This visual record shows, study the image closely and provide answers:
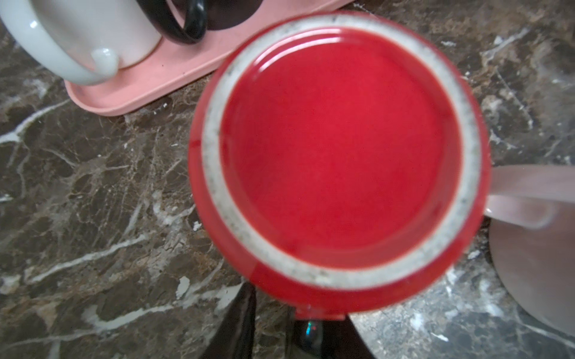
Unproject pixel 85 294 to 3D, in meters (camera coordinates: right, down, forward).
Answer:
(-0.129, 0.069, 0.129)

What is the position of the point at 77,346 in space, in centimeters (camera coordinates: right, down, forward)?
(-12.8, 9.6, 12.3)

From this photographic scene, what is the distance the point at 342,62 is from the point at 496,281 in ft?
0.50

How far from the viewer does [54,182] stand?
0.15 metres

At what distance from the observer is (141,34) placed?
0.14 meters

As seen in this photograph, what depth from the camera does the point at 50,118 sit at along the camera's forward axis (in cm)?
15.7

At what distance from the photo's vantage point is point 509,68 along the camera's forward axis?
145 mm

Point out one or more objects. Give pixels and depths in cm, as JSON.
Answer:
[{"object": "handle", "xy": [320, 314], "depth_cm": 4.6}]

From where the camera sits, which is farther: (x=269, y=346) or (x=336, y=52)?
(x=269, y=346)

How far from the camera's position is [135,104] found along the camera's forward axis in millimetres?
142

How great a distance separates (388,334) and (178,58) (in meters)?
0.23

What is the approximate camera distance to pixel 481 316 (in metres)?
0.12

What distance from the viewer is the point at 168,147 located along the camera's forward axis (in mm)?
147

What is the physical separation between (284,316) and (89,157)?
17.4cm

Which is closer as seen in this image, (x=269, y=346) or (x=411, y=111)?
(x=411, y=111)

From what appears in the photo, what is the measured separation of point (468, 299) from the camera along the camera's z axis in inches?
4.61

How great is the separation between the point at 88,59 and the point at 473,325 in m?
0.29
